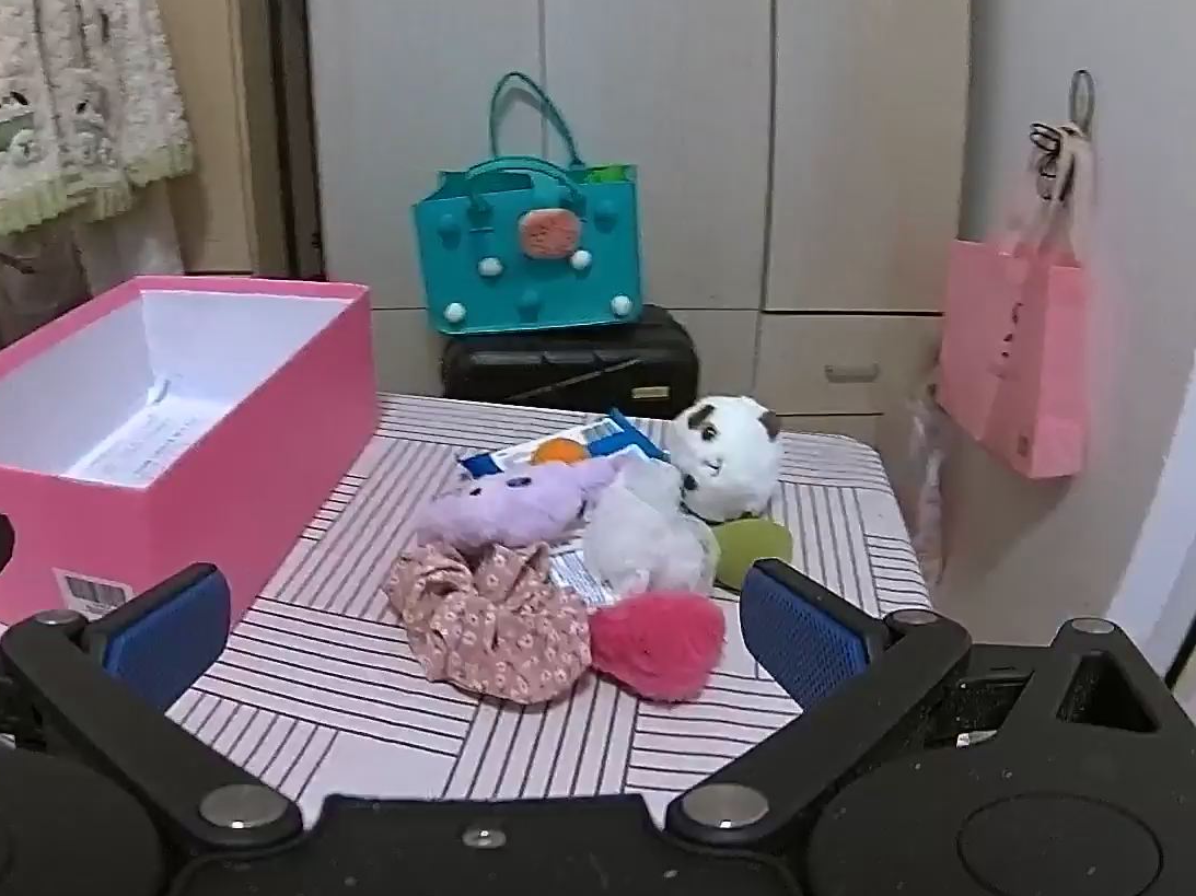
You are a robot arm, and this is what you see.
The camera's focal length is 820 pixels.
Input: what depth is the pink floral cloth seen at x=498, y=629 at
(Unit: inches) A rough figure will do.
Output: Estimated at 14 inches.
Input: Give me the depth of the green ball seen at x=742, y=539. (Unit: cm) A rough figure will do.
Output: Around 40 centimetres.
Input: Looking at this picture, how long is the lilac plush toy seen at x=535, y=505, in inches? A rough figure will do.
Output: Around 4 inches long.
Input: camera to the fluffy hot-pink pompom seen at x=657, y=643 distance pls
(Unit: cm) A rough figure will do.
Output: Around 34 centimetres.
